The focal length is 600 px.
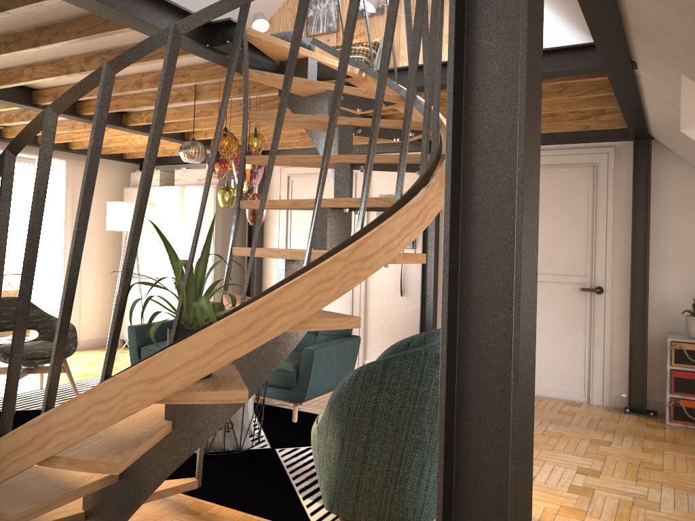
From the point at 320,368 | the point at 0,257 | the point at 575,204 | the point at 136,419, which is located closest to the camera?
the point at 0,257

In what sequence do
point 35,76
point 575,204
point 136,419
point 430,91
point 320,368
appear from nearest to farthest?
point 136,419
point 430,91
point 35,76
point 320,368
point 575,204

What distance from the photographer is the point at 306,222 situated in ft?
22.7

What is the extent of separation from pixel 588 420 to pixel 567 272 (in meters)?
1.34

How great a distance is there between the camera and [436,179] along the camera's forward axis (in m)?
2.46

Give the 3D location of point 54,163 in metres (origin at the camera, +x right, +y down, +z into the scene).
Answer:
(-3.37, -0.82, 6.91)

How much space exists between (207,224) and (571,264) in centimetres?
392

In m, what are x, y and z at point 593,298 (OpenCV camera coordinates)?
(2.21, 0.57, 5.40)

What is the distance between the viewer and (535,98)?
107 cm

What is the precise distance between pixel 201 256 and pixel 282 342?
0.57 meters

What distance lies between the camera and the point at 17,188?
682 cm

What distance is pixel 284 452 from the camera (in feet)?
12.8

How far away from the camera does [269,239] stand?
7.17 meters

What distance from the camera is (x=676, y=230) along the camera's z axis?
5.13 meters

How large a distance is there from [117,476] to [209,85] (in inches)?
110

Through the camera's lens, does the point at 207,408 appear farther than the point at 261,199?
Yes

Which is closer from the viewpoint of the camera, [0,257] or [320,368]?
[0,257]

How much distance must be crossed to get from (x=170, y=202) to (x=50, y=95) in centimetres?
270

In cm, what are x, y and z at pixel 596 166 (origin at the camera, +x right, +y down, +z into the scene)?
(225, -62, 542)

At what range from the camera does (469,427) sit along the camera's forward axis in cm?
108

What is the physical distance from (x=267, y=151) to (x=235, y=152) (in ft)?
9.24

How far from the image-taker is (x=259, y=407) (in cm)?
496

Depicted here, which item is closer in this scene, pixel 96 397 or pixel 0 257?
pixel 96 397
